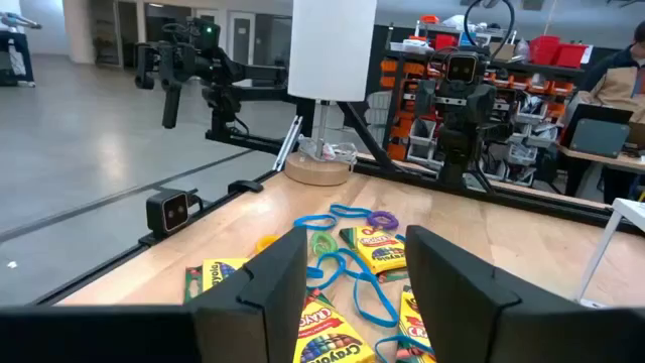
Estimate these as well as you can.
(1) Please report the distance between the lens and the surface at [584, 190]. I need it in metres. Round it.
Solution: 2.2 meters
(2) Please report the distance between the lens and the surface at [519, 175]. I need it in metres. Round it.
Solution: 2.1 meters
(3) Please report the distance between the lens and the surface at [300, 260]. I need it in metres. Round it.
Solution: 0.1 meters
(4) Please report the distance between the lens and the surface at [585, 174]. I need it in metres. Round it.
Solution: 2.2 meters
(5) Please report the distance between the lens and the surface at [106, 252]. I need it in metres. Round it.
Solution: 1.7 meters
